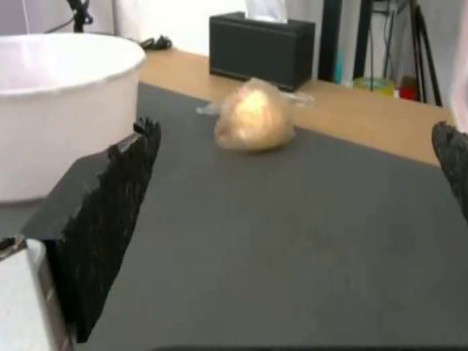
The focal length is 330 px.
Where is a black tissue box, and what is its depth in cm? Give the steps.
Location: (261, 49)
Opposite edges: (209, 43), (312, 58)
Apparent span = sqrt((312 - 209)^2 + (58 - 43)^2) = 104 px
True span ≈ 22.7 cm
Depth = focal length * true span / apparent span = 330 * 22.7 / 104 = 72.0 cm
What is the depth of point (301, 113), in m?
0.580
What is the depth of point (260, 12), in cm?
70.4
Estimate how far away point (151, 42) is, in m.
0.878
